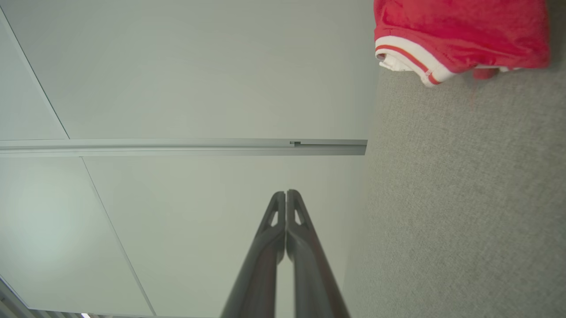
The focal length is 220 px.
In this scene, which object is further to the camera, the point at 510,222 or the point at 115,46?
the point at 115,46

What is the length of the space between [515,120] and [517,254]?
0.081 m

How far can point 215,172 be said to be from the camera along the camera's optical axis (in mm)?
783

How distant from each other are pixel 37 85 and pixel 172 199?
545 mm

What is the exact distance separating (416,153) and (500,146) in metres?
0.091

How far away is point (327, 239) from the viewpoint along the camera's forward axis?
907 mm

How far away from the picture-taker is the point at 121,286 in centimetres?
103.2

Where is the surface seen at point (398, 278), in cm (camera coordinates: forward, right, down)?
(25.7, 14.2, 12.3)

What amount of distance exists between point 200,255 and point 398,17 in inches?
41.15

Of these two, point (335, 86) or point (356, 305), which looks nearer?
point (356, 305)

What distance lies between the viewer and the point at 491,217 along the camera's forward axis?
14.1 cm

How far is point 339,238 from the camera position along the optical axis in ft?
2.977

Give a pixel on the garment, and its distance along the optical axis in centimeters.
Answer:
(455, 30), 13.7 centimeters

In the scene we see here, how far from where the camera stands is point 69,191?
32.45 inches

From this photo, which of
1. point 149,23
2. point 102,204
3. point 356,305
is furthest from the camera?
point 102,204

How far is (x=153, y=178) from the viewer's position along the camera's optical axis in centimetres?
79.8

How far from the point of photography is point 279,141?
2.350 feet

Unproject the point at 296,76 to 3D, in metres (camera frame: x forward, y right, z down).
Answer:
(0.619, 0.044, -0.281)
